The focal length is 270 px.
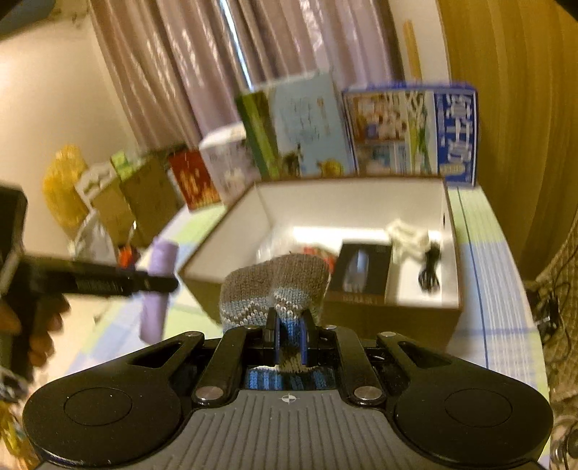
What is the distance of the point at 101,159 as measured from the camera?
1515 mm

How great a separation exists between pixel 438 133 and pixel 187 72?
1480 millimetres

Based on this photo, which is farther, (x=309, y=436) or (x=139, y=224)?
(x=139, y=224)

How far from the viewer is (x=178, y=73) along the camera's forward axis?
4.259ft

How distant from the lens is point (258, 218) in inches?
20.79

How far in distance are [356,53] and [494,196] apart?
102.8 cm

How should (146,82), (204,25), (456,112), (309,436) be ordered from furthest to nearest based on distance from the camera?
(146,82)
(204,25)
(456,112)
(309,436)

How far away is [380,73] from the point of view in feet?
3.653

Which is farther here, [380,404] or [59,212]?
[59,212]

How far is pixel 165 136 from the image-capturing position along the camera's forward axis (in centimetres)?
168.2

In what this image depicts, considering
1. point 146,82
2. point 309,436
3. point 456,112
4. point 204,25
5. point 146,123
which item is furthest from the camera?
point 146,123

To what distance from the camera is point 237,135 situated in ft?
1.851

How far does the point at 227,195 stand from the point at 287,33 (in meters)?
1.061

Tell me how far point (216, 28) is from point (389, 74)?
96.6cm

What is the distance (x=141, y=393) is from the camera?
0.166 ft

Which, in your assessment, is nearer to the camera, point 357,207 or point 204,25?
point 357,207

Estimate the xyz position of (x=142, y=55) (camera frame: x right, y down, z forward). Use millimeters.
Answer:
(-961, -1281, 1236)

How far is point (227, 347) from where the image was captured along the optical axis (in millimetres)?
78

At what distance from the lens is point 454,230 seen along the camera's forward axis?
0.909ft

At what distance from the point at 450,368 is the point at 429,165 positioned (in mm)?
559

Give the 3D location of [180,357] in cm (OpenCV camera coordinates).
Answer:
(-3.1, 3.1, 7.0)

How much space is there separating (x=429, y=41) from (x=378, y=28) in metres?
0.672

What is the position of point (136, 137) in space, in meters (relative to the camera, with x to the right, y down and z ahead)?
(-1.138, -0.839, 1.665)
